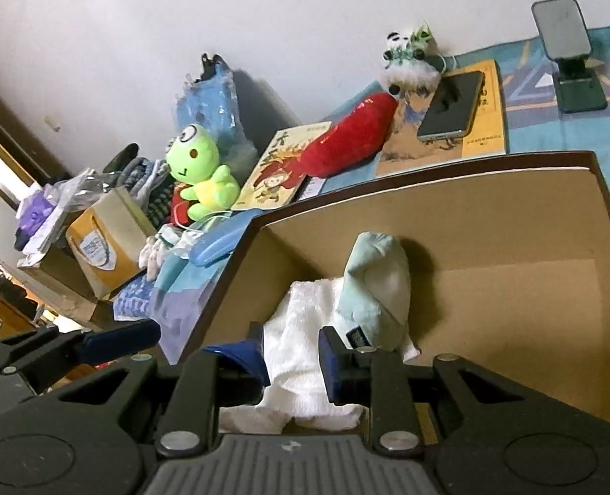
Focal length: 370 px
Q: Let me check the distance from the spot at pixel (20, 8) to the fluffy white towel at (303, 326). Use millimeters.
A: About 1272 millimetres, straight-line.
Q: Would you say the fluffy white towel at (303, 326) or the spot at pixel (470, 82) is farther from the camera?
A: The spot at pixel (470, 82), I'd say.
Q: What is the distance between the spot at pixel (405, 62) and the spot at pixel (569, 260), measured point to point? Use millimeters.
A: approx 388 millimetres
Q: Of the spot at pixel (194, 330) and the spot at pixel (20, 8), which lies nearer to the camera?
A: The spot at pixel (194, 330).
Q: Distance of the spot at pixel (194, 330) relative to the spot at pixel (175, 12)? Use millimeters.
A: approx 680 millimetres
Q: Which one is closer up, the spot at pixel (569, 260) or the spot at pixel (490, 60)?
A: The spot at pixel (569, 260), I think.
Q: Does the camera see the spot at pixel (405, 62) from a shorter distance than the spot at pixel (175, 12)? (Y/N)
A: Y
